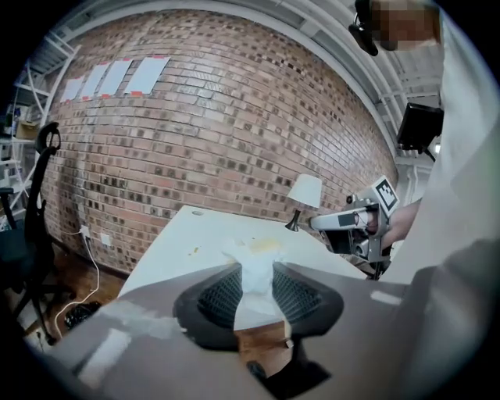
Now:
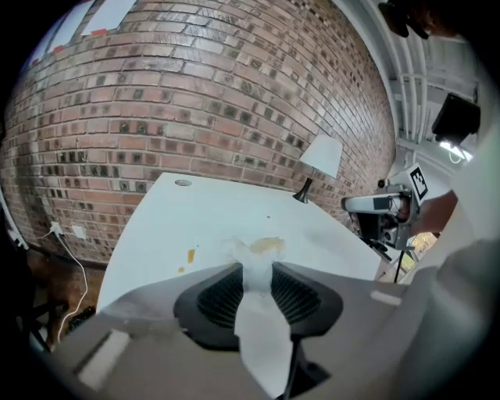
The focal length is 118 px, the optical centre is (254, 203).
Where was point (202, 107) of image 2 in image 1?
[212, 162]
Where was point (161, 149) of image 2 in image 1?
[184, 189]
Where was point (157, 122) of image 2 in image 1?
[181, 170]
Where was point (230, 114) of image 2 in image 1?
[231, 166]
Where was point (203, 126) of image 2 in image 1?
[213, 175]
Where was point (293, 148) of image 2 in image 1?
[282, 186]
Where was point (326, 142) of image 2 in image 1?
[307, 180]
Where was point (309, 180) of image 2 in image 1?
[298, 211]
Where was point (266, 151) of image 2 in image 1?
[259, 191]
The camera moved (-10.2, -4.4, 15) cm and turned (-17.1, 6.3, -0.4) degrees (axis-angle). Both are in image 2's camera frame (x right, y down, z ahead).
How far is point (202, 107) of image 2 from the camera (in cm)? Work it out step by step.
Same point in image 1: (212, 162)
Lens distortion: too large to triangulate
Depth by eye ≈ 34.9 cm
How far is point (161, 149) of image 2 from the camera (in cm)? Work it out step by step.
Same point in image 1: (184, 189)
Lens distortion: too large to triangulate
Depth by eye ≈ 36.4 cm
